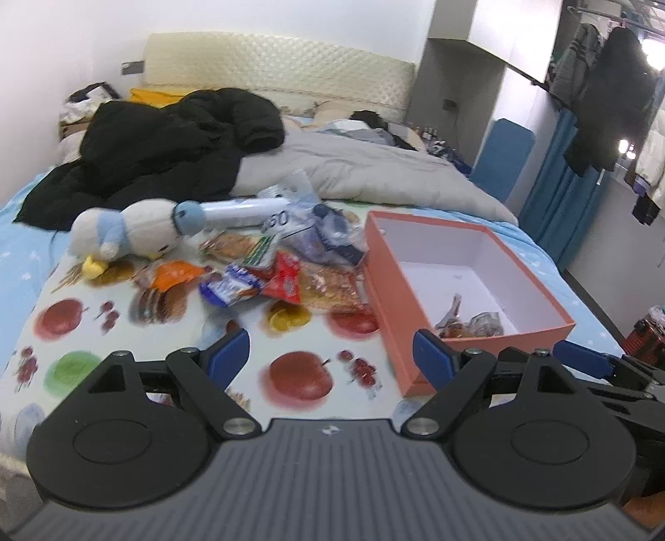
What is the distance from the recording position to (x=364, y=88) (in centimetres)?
181.5

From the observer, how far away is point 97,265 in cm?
41.9

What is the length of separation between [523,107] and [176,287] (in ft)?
7.385

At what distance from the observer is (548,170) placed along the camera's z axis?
194.7 cm

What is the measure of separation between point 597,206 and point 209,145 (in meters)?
2.440

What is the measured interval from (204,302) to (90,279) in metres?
0.232

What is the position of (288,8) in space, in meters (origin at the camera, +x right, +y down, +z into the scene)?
(-0.278, -1.592, 1.469)

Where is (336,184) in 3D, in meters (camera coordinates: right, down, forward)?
(0.012, -0.214, 0.851)

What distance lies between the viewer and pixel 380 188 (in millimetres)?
878

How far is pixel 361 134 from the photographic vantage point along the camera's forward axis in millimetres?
1320

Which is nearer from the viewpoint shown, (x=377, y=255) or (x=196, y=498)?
(x=196, y=498)

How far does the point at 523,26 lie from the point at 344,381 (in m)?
2.222

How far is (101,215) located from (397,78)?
1999 millimetres

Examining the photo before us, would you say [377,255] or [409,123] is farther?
[409,123]

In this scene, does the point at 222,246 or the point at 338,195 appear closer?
the point at 222,246

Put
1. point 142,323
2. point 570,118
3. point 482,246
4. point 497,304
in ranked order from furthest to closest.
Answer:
point 570,118 → point 482,246 → point 497,304 → point 142,323

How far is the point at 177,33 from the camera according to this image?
1349 millimetres

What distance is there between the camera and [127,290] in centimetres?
44.1

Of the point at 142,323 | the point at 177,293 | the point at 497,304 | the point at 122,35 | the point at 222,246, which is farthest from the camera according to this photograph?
the point at 122,35

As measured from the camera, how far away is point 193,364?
84 millimetres

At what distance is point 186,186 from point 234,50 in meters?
1.415

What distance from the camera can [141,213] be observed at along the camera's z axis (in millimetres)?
455

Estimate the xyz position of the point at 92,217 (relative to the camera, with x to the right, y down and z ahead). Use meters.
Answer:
(-0.408, -0.074, 0.412)
